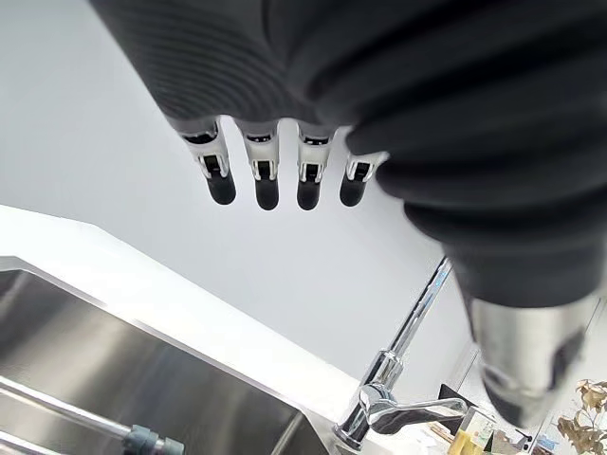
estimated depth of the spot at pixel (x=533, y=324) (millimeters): 119
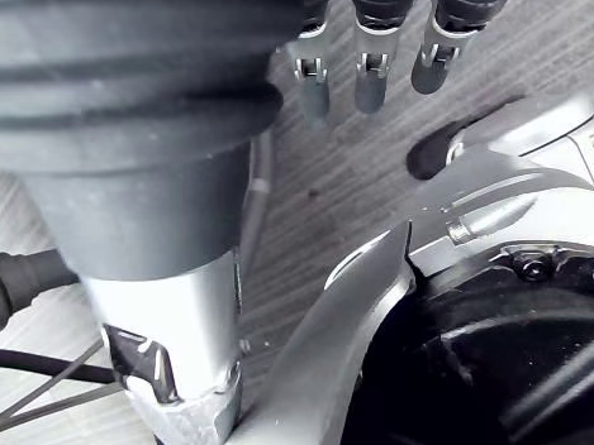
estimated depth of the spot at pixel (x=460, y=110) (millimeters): 572
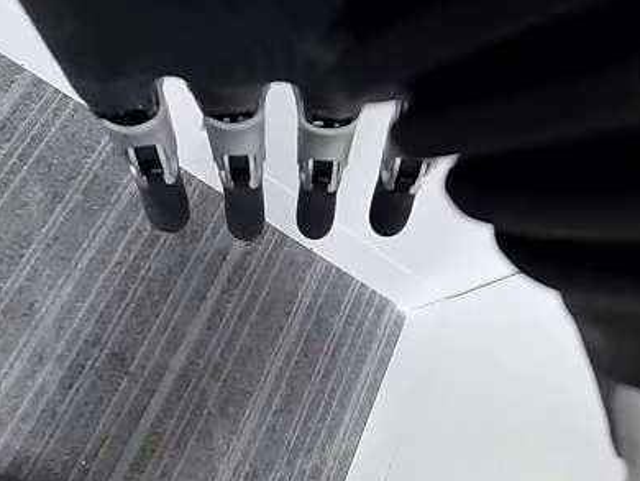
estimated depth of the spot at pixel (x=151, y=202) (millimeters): 148
